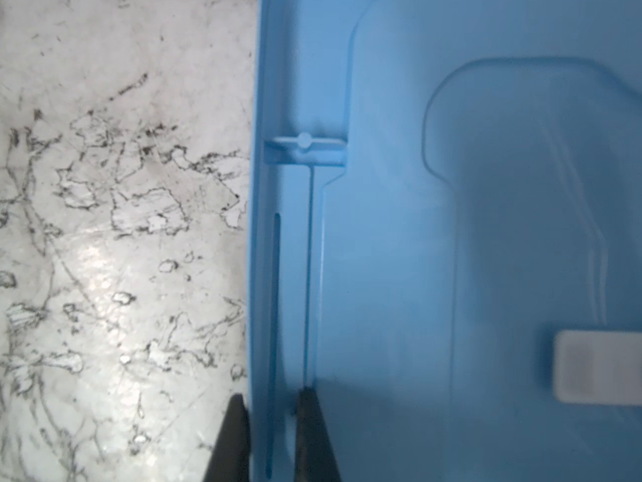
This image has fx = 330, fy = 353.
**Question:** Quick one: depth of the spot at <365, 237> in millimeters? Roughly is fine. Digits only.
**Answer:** 99

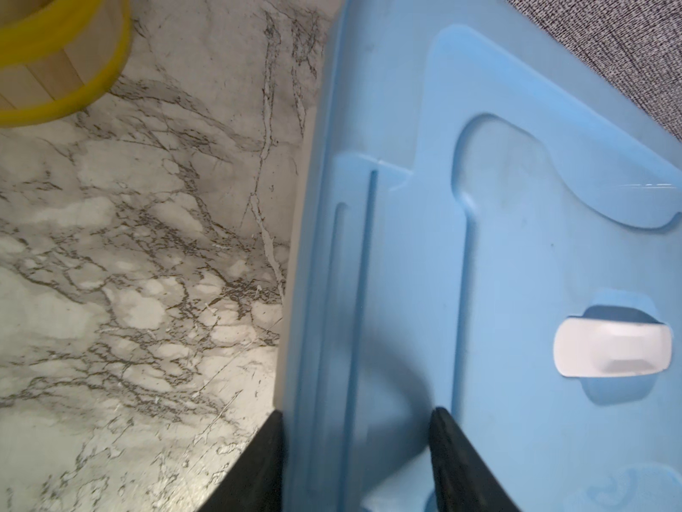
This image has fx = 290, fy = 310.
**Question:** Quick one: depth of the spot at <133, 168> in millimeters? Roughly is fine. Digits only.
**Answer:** 211

